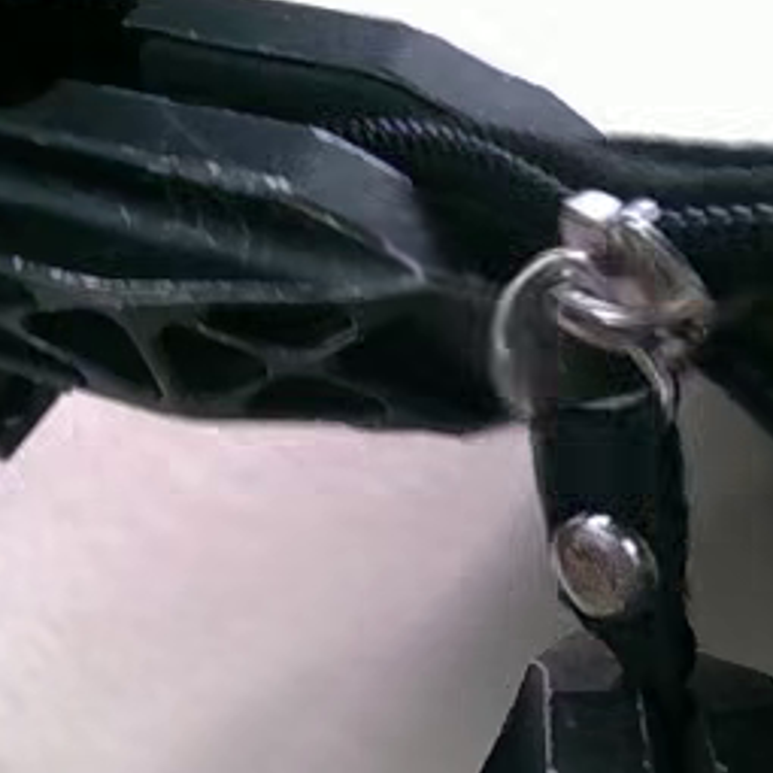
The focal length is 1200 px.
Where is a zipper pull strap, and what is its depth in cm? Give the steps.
Location: (616, 525)
Edge pixels: (601, 406), (642, 695)
Span in pixels = sqrt((642 - 601)**2 + (695 - 406)**2) = 292 px
Physical span ~ 1.9 cm
Distance = focal length * physical span / span in pixels = 1200 * 1.9 / 292 = 7.8 cm
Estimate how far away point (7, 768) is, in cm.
14.5
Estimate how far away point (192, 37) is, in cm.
9.0
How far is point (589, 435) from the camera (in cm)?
7.4
